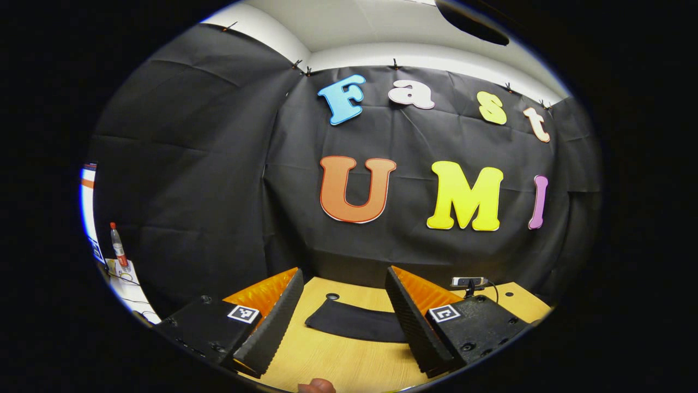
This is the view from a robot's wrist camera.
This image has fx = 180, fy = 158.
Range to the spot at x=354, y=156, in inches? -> 27.1 inches
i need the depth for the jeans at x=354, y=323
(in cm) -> 39.6 centimeters
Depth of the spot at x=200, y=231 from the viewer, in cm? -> 44.5 centimeters
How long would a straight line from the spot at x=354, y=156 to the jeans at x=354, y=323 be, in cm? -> 68.4 centimeters
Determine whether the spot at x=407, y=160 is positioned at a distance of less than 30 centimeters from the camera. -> No
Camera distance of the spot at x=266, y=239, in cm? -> 70.9 centimeters
